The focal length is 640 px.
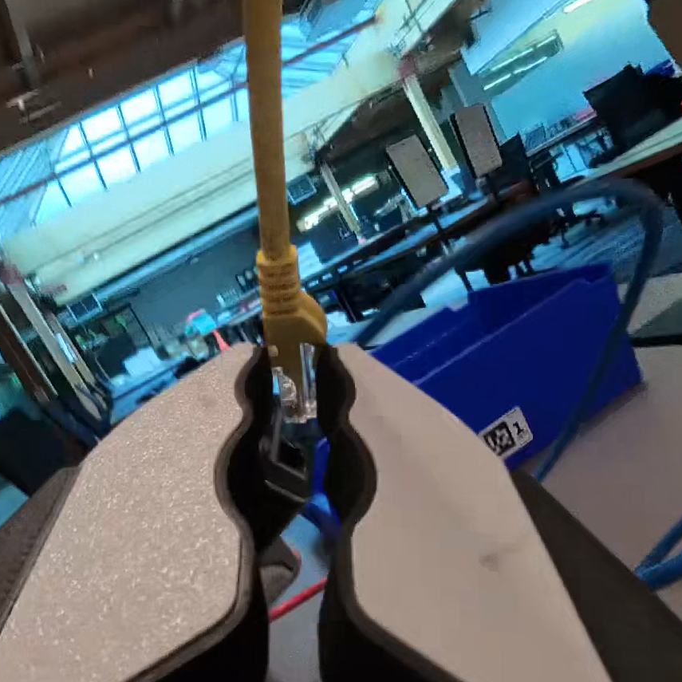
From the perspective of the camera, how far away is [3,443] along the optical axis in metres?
1.259

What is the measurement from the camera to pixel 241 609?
7.0 centimetres

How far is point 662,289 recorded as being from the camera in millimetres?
742

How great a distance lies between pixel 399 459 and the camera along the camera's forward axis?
9.7cm

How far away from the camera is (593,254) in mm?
4831

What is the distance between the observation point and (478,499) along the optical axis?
89mm

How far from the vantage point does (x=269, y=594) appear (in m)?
0.193
